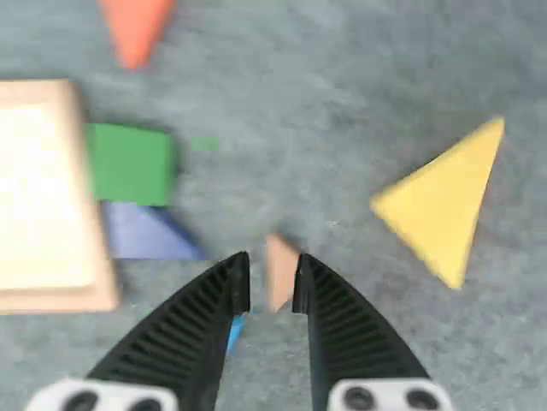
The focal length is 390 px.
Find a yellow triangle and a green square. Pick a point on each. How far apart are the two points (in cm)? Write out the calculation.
Yellow triangle: pixel (432, 207), depth ≈ 20.4 cm
Green square: pixel (133, 163), depth ≈ 18.5 cm
Difference across the image ≈ 15.1 cm
Depth difference = 20.4 - 18.5 = 1.9 cm
Distance = sqrt(difference across the image^2 + depth difference^2) = sqrt(15.1^2 + 1.9^2) = 15.2 cm
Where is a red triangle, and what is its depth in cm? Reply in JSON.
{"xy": [135, 21], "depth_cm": 17.2}
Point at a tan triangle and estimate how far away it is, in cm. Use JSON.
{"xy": [284, 256], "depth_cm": 21.4}
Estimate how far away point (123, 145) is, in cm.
18.2
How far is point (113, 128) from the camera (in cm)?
18.1
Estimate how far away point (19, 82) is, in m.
0.18
